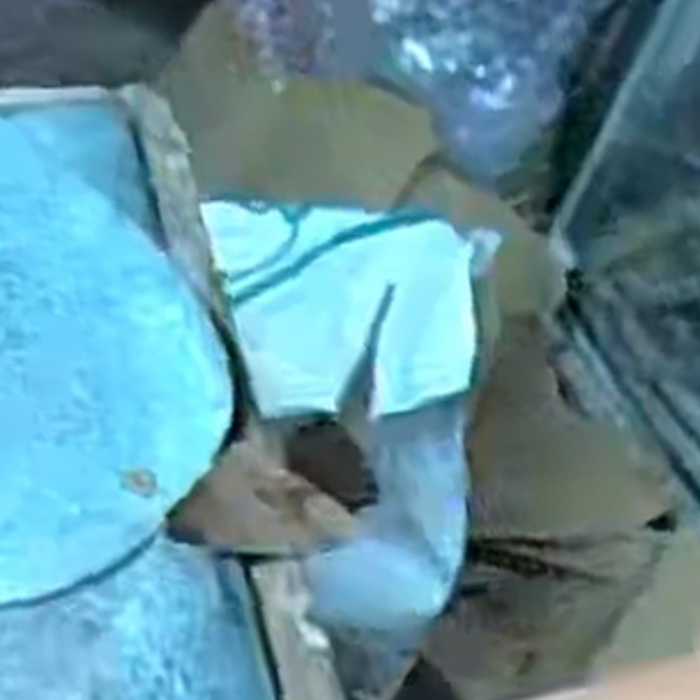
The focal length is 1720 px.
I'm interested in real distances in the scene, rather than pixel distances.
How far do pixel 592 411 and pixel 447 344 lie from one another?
1.837 feet

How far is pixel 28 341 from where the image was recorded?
22.06 inches

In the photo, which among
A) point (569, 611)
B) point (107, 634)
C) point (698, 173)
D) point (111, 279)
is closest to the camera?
point (107, 634)

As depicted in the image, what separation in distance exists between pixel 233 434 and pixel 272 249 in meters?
0.858

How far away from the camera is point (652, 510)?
5.582 ft

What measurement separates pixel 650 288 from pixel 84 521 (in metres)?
1.414

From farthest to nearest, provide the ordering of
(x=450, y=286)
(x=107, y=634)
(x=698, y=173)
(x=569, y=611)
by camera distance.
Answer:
(x=698, y=173) → (x=569, y=611) → (x=450, y=286) → (x=107, y=634)

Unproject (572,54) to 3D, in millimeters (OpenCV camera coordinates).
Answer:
(239, -318, 1923)

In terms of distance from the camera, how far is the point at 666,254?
1.881 meters

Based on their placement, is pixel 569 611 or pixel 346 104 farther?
pixel 346 104

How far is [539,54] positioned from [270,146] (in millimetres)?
308

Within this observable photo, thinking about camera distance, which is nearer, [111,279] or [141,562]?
[141,562]

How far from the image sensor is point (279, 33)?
1870 mm

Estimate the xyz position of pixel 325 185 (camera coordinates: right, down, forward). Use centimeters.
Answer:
(-2.8, -18.4, 196.6)

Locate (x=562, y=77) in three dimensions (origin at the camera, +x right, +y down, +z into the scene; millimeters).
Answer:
(231, -295, 1933)

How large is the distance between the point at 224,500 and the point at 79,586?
52 millimetres

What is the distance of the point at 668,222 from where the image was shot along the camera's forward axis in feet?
6.165

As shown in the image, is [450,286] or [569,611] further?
[569,611]

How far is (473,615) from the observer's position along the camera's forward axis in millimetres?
1632

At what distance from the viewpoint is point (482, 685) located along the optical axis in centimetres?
164.3

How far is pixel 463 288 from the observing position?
133.3 cm

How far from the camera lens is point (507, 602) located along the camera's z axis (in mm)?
1638

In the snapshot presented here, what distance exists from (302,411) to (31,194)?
28.39 inches
